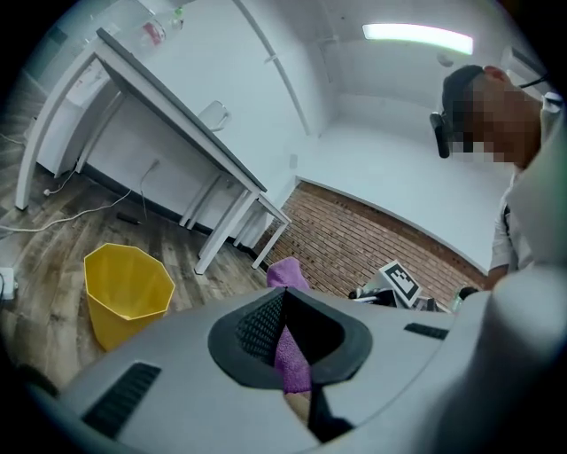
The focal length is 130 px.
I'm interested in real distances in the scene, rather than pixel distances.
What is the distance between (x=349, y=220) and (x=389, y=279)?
1.544 metres

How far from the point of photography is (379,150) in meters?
1.524

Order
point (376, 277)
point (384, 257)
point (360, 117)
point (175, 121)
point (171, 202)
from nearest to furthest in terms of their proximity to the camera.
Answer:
point (376, 277) → point (175, 121) → point (171, 202) → point (384, 257) → point (360, 117)

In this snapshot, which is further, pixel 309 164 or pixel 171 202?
pixel 309 164

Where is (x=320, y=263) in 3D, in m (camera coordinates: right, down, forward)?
(0.424, 0.460, 1.493)

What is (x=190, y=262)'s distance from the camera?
2.718ft

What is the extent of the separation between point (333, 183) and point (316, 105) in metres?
1.287

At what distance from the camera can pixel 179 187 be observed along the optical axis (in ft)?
3.446

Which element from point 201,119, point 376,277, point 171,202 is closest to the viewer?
point 376,277

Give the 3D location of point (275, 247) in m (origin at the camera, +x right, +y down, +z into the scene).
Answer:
(-0.120, 0.323, 1.814)

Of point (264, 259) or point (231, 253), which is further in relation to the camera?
point (264, 259)

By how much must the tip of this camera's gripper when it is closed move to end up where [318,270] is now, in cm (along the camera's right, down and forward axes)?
(39.3, 47.6, 136.5)

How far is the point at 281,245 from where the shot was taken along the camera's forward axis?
1.787m

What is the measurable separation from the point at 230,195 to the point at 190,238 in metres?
0.642

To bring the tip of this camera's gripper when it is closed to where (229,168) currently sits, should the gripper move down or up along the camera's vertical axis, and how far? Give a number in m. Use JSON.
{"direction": "up", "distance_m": 0.344}

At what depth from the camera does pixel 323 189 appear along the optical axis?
1829 mm

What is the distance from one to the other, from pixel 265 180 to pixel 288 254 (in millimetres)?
1022

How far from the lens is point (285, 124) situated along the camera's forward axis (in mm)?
1492

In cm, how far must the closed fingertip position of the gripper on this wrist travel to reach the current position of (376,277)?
12.8

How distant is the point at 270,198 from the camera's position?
6.278 feet

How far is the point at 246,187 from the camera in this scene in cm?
78.4

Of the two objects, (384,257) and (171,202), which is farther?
(384,257)

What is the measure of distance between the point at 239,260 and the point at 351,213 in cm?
146.7

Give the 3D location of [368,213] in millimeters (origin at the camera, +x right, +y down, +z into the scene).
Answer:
(1015, -134, 1454)

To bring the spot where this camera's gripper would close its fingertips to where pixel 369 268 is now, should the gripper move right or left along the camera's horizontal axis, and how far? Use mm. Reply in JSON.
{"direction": "right", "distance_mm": 912}

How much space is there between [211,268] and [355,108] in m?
3.151

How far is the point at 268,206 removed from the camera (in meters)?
1.234
